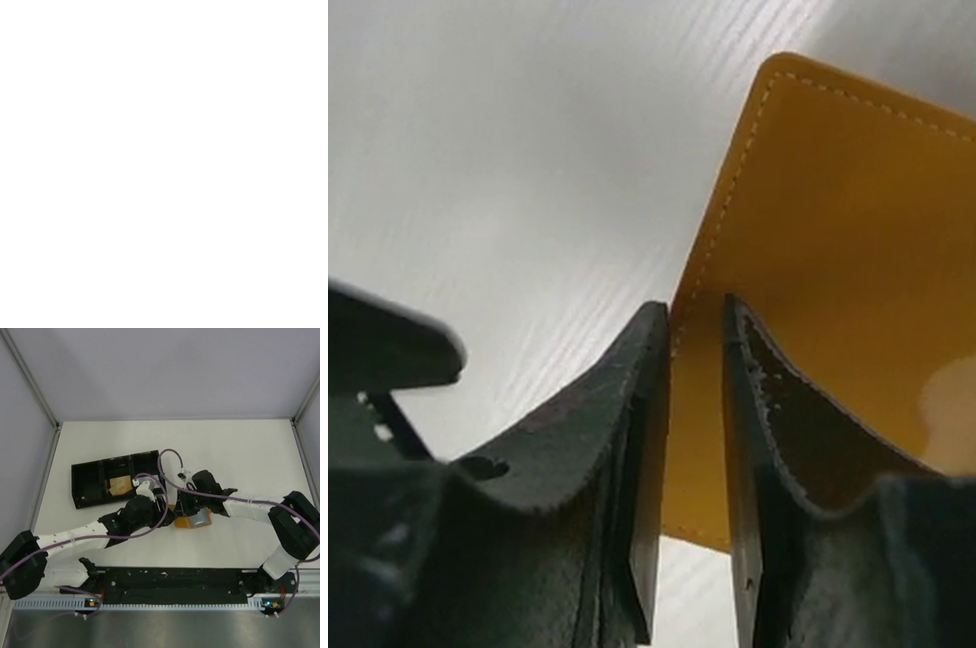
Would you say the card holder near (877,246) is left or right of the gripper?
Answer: right
